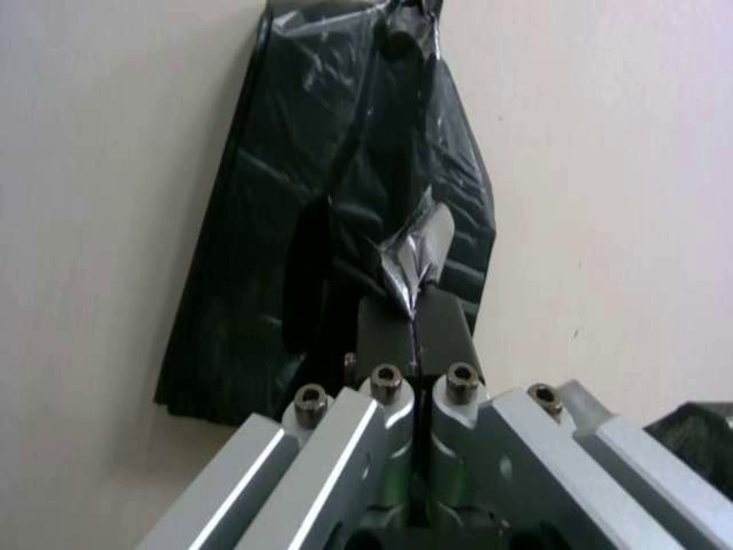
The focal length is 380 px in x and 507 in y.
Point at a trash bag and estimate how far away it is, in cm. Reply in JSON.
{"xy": [350, 140], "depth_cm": 36.3}
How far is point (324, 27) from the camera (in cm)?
33.8
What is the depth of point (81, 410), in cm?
34.2
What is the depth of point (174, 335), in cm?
32.7
